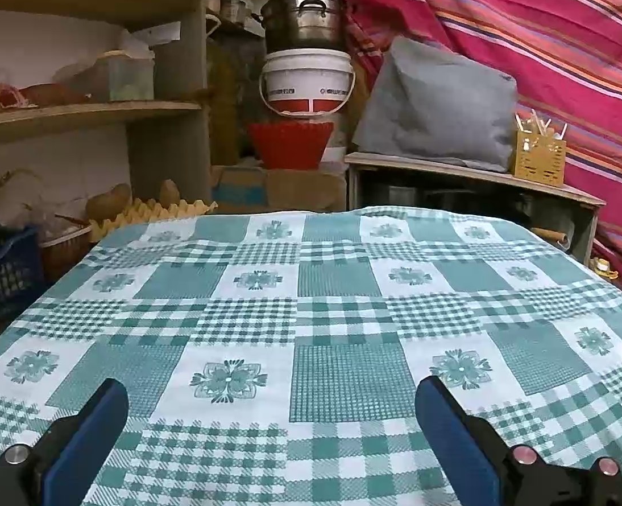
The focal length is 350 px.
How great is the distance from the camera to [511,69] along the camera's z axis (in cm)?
97.1

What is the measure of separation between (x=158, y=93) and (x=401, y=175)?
28.50 inches

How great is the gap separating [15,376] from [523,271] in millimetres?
535

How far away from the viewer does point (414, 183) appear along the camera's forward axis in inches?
40.59

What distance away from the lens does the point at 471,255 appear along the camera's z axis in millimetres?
437

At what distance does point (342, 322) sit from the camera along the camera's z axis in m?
0.279

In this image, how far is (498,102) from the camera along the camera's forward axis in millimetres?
819

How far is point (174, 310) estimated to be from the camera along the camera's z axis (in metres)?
0.288

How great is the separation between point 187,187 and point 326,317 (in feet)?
2.356

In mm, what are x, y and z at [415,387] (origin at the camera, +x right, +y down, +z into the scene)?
(69, 84, 206)

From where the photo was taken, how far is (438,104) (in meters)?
0.882

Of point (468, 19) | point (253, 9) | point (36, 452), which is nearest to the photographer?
point (36, 452)

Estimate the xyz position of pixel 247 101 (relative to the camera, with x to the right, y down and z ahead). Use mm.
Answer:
(-206, -524, 1117)

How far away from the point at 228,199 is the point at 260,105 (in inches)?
16.40

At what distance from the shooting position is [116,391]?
0.091 meters

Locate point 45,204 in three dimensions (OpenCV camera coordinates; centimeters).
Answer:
(-49.4, -10.4, 51.9)

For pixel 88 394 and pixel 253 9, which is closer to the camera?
pixel 88 394

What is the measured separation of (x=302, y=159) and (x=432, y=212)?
0.451m

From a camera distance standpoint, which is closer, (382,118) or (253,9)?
(382,118)

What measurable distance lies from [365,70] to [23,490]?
1.377 metres

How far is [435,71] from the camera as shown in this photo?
0.863 m

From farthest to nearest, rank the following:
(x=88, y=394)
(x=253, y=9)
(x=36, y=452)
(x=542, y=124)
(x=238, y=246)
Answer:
(x=253, y=9) > (x=542, y=124) > (x=238, y=246) > (x=88, y=394) > (x=36, y=452)

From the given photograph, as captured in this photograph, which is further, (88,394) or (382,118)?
(382,118)
